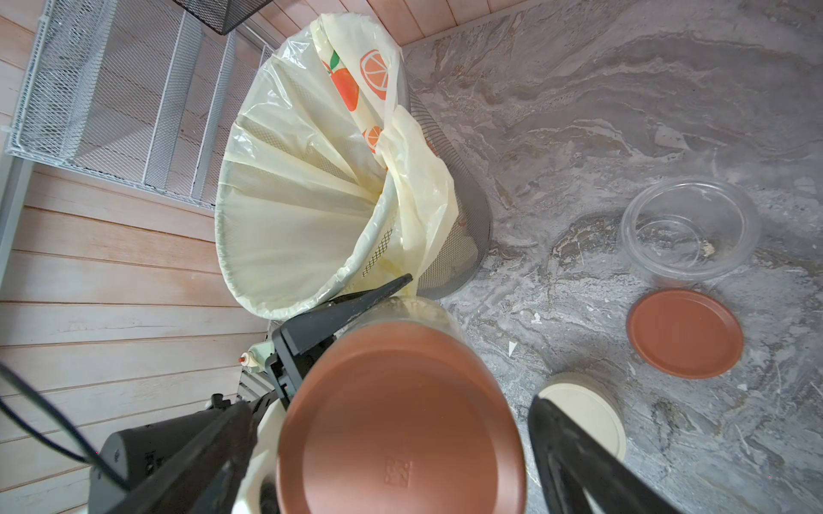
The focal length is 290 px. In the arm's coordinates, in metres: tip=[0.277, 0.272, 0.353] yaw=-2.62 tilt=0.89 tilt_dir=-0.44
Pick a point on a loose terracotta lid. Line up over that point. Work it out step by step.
Loose terracotta lid: pixel (685, 334)
Where the gripper would land: (396, 417)
Gap right in the image ≈ 0.122 m
Gap up in the image ≈ 0.021 m
Image right, in the arm's axes = (cos(yaw), sin(yaw)) = (cos(-2.62), sin(-2.62)) = (-0.867, -0.498)
Image up, in the arm's axes = (-sin(yaw), cos(yaw)) = (0.498, -0.867)
Move = gap right * image right + gap up * image up = 0.122 * (-0.867, -0.498) + 0.021 * (0.498, -0.867) = (-0.095, -0.079) m
New position = tip + move = (0.277, 0.272) + (-0.095, -0.079) = (0.182, 0.193) m
Length of the move = sqrt((-0.095)^2 + (-0.079)^2) = 0.124 m
Lined up already (within 0.02 m)? 0.124 >= 0.02, so no
